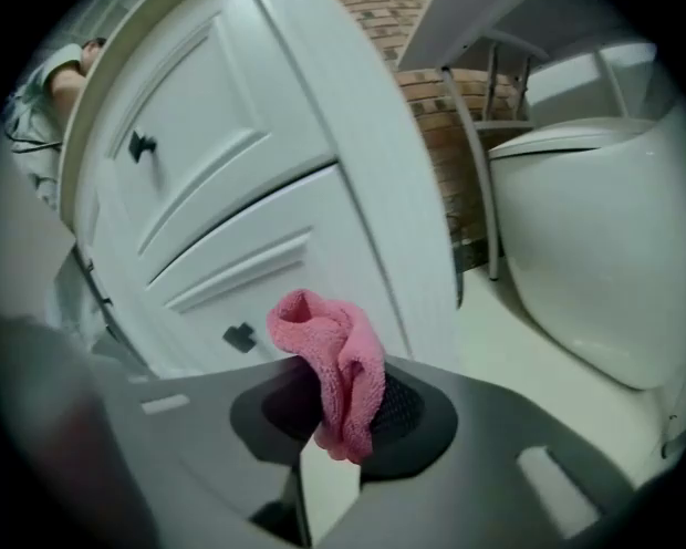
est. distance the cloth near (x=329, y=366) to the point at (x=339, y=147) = 119mm
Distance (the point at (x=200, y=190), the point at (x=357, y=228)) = 119mm
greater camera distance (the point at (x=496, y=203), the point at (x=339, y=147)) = The point at (x=496, y=203)
